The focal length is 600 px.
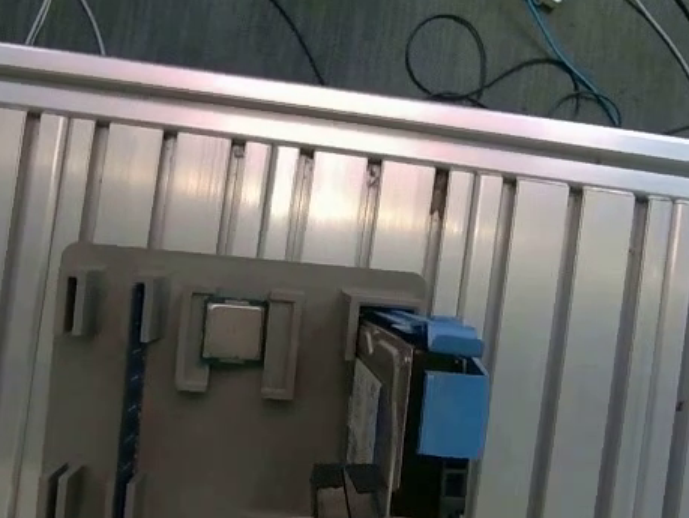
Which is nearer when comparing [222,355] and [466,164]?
[222,355]

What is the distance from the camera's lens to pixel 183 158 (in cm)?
34.1

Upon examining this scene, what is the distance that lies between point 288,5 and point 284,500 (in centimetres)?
108.2

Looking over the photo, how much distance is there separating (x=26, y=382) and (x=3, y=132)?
0.145 meters

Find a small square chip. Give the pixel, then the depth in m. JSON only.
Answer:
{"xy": [233, 329], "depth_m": 0.323}

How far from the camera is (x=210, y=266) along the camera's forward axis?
331 millimetres

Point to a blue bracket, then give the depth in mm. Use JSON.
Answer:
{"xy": [451, 404], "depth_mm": 188}

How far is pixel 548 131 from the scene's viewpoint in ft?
1.174

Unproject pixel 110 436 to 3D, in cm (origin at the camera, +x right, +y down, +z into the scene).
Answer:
(-13.1, 9.9, 32.4)

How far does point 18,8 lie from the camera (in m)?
1.154

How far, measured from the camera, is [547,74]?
1236 mm

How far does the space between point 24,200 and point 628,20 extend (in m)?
1.278

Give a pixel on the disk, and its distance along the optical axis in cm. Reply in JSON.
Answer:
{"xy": [382, 398], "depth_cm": 22.7}

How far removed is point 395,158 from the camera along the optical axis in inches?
13.90

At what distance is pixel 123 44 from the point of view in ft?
3.826

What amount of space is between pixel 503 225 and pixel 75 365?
0.260 metres

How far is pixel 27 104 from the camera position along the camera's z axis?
33.3cm

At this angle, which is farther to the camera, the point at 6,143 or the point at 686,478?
the point at 686,478

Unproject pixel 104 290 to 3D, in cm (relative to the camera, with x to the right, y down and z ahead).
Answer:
(-13.4, 1.8, 32.5)

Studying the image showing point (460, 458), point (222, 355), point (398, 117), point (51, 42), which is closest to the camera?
point (460, 458)
